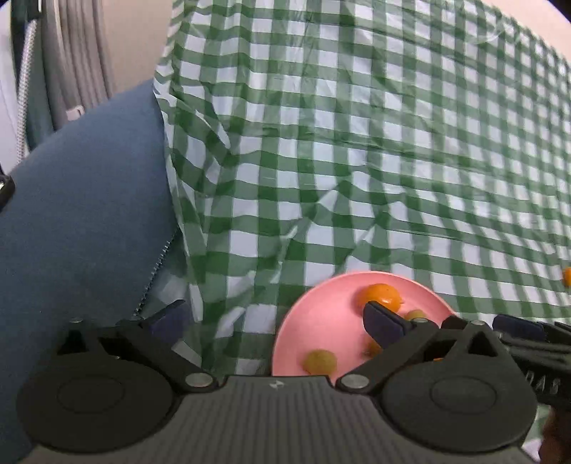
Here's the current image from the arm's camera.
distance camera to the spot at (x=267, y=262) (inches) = 11.5
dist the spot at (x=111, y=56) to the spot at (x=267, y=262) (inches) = 33.6
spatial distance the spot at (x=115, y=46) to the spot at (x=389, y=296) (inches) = 37.7
